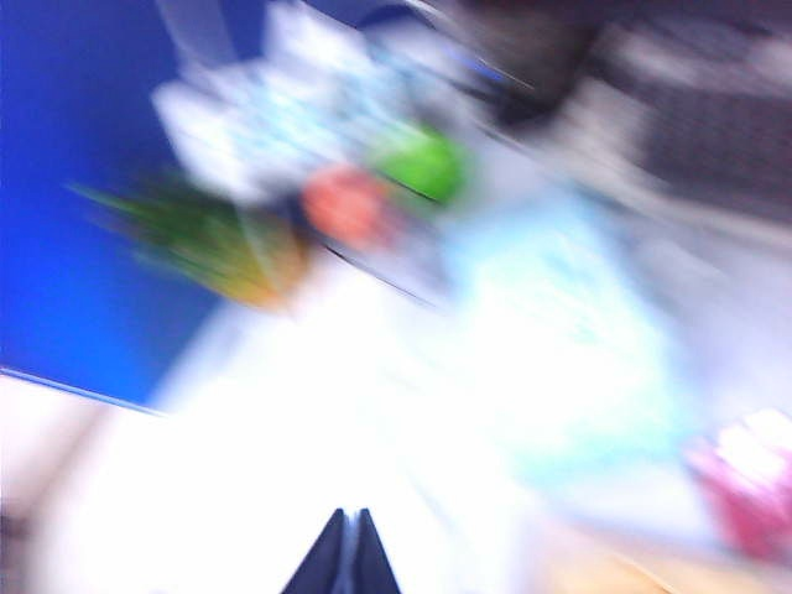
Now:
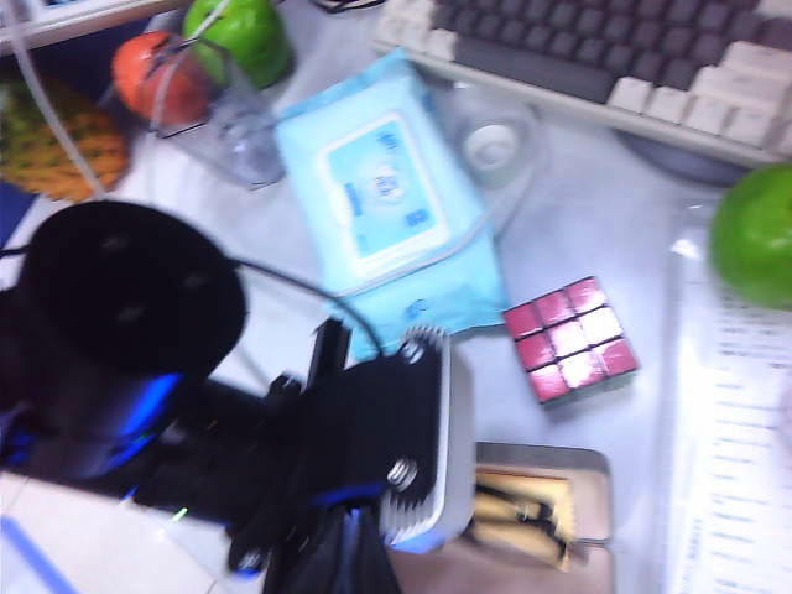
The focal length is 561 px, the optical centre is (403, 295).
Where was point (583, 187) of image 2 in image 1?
[776, 314]
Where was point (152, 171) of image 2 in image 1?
[332, 282]
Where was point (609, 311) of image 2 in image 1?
out of view
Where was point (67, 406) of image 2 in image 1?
moved
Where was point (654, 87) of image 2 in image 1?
out of view
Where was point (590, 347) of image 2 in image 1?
out of view
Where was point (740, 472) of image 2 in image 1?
out of view
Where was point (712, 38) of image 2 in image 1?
out of view
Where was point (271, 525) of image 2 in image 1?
out of view
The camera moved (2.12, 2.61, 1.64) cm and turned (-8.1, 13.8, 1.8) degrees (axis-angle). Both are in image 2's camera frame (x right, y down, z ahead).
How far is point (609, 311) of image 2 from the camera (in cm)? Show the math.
Match in image 1: out of view, so can't triangulate
Estimated depth ~ 31.3 cm
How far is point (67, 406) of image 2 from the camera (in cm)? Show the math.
Match in image 1: it moved, so can't triangulate
Estimated depth ~ 15.1 cm
